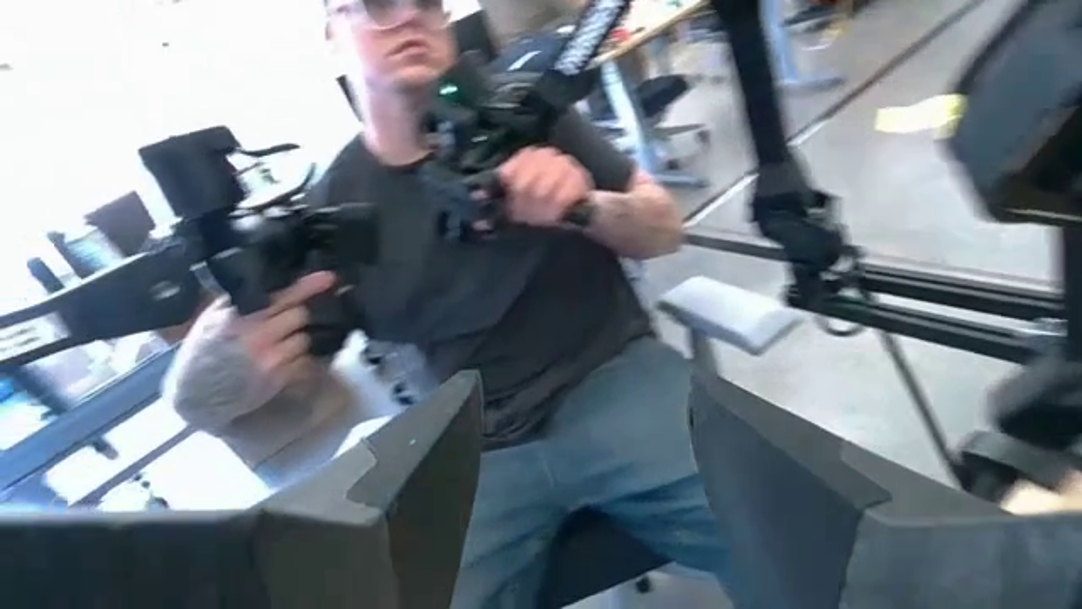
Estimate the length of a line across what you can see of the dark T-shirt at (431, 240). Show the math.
Real span ~ 46.8 cm
Opposite edges: (340, 156), (581, 378)
Span in pixels = sqrt((581 - 340)**2 + (378 - 156)**2) = 328 px
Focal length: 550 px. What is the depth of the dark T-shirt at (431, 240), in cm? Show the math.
Depth = focal length * real span / span in pixels = 550 * 46.8 / 328 = 78.5 cm
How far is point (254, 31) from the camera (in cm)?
244.4
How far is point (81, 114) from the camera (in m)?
2.341
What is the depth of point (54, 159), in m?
2.343
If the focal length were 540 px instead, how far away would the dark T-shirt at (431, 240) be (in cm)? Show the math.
Depth = focal length * real span / span in pixels = 540 * 46.8 / 328 = 77.0 cm
